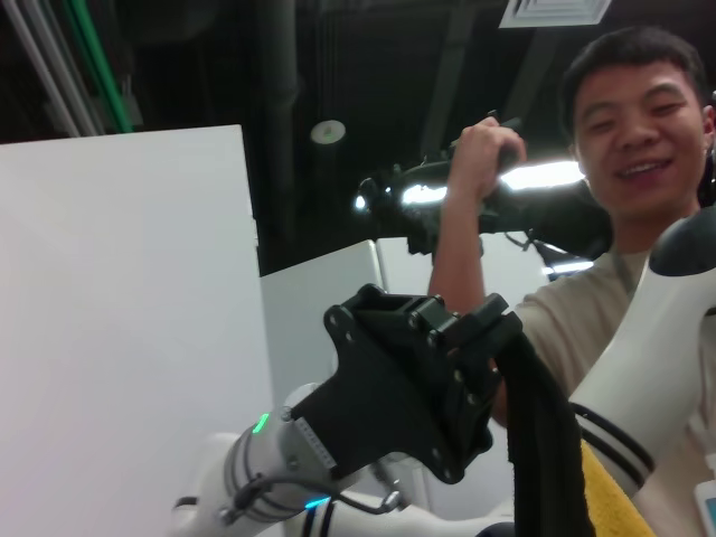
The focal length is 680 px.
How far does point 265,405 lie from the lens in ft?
2.809

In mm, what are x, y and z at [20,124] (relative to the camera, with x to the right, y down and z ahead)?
(-1471, -657, 3071)

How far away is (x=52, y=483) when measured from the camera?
0.788m

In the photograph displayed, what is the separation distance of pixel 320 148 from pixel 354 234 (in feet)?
3.595

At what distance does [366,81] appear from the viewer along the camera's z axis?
139.40 inches

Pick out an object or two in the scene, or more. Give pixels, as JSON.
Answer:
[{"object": "towel", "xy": [615, 499]}, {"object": "person", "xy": [627, 123]}]

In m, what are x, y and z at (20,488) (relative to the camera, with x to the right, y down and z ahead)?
(-0.375, 0.247, 0.783)

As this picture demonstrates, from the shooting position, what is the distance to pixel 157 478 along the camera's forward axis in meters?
0.801

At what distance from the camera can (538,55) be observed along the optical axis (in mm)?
3477

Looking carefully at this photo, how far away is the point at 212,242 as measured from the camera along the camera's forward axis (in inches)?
37.16

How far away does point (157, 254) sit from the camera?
0.929 metres

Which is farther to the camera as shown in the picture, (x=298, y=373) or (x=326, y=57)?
(x=326, y=57)

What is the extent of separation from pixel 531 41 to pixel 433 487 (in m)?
2.730

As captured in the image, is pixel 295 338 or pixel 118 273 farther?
pixel 295 338

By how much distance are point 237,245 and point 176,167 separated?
0.156 metres

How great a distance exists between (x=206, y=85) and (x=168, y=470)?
106.77 inches

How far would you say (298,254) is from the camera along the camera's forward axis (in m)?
4.967
